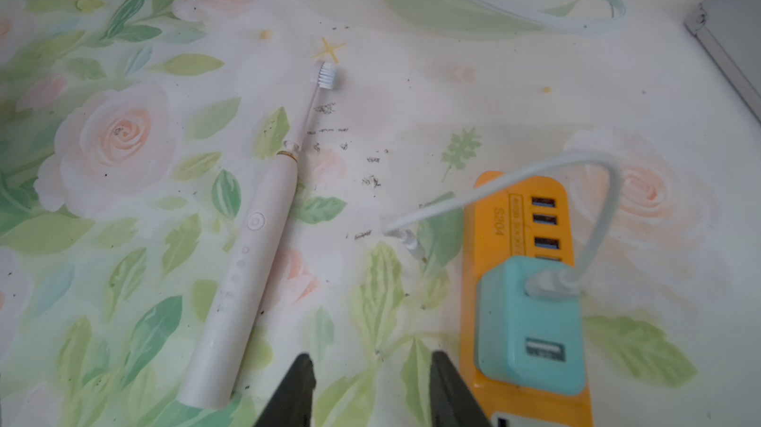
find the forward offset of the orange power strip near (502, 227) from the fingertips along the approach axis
3.0 inches from the fingertips.
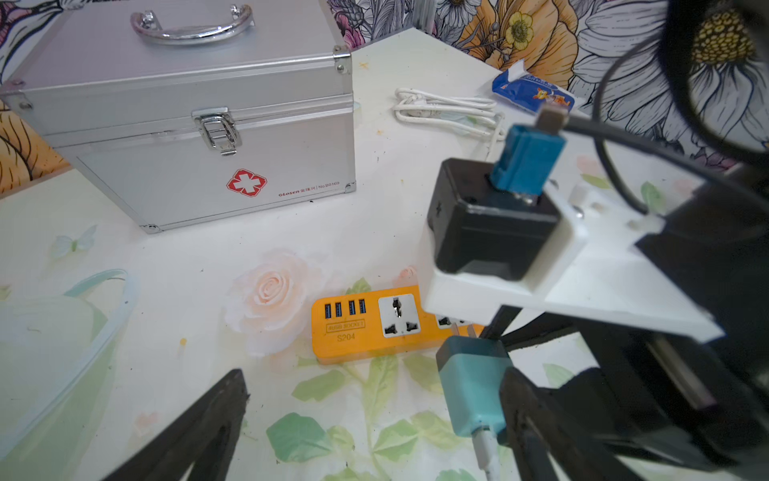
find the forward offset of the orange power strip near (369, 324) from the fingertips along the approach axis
4.6 inches from the fingertips.
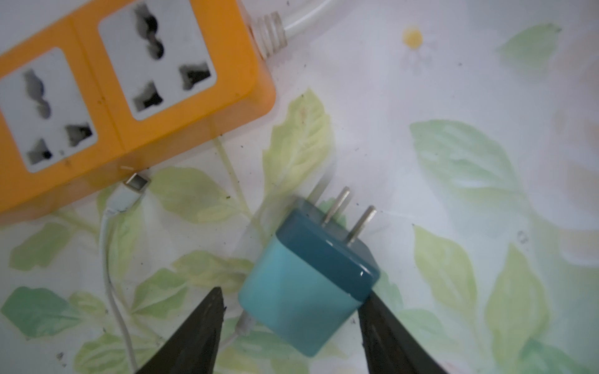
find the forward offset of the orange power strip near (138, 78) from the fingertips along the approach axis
0.7 inches from the fingertips.
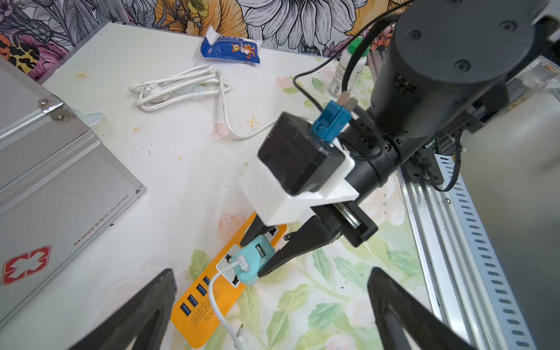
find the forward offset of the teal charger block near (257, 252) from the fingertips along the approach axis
2.6 inches from the fingertips.
